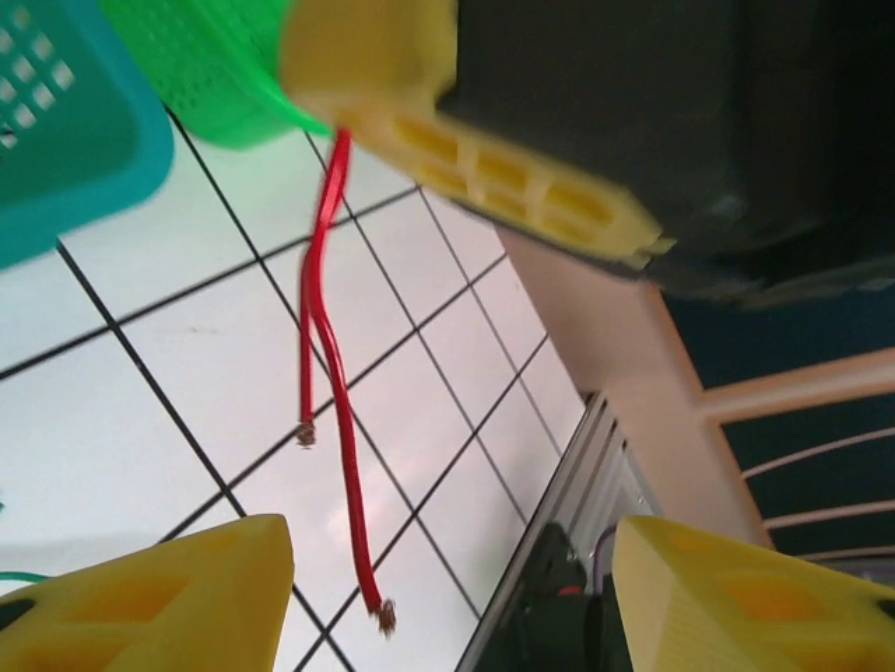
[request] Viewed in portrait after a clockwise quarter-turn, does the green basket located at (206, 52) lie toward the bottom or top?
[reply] top
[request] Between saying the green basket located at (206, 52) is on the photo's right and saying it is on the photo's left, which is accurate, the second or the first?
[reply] the second
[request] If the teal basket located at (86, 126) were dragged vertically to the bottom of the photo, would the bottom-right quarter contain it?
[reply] no
